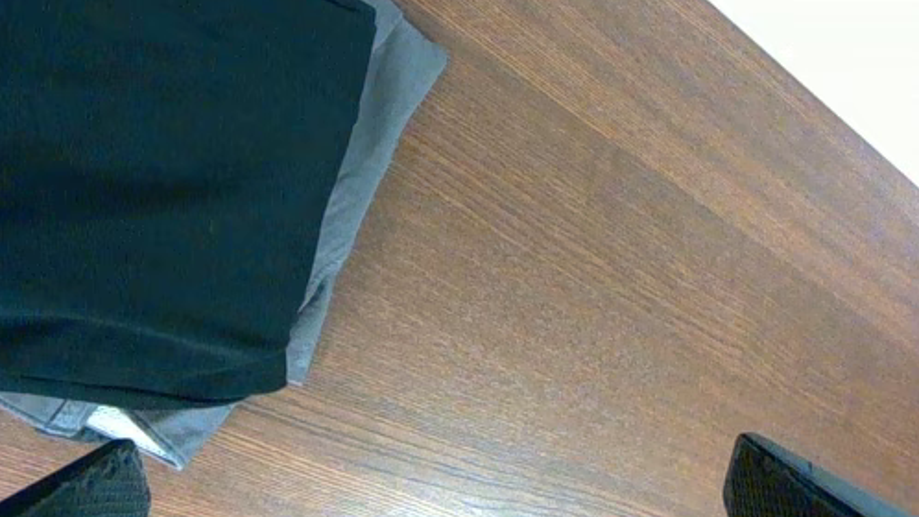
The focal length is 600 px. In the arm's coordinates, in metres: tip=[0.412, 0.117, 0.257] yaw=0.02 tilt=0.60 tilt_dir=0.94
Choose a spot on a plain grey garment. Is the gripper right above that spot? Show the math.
Plain grey garment: pixel (170, 432)
Where the gripper would land: (279, 335)
Offset right in the picture ≈ -0.046 m
Offset up in the picture ≈ -0.050 m
Picture right, in the arm's axes = (cos(yaw), sin(yaw)) = (cos(0.02), sin(0.02)) = (1.000, 0.020)
Picture up, in the arm's axes = (-sin(yaw), cos(yaw)) = (-0.020, 1.000)
Move = offset right × picture right + offset up × picture up = -0.046 × (1.000, 0.020) + (-0.050) × (-0.020, 1.000) = (-0.045, -0.051) m
Target = tip + move = (0.412, 0.117) + (-0.045, -0.051) = (0.367, 0.066) m
Length of the move = √((-0.045)² + (-0.051)²) = 0.068 m
Lined up (within 0.02 m)? 0.068 ≥ 0.02, so no
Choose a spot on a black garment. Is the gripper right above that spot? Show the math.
Black garment: pixel (109, 69)
Where the gripper would land: (279, 335)
Offset right in the picture ≈ -0.067 m
Offset up in the picture ≈ 0.104 m
Picture right, in the arm's axes = (cos(yaw), sin(yaw)) = (cos(0.02), sin(0.02)) = (1.000, 0.020)
Picture up, in the arm's axes = (-sin(yaw), cos(yaw)) = (-0.020, 1.000)
Move = offset right × picture right + offset up × picture up = -0.067 × (1.000, 0.020) + 0.104 × (-0.020, 1.000) = (-0.069, 0.103) m
Target = tip + move = (0.412, 0.117) + (-0.069, 0.103) = (0.343, 0.220) m
Length of the move = √((-0.069)² + 0.103²) = 0.124 m
Lined up (within 0.02 m)? 0.124 ≥ 0.02, so no
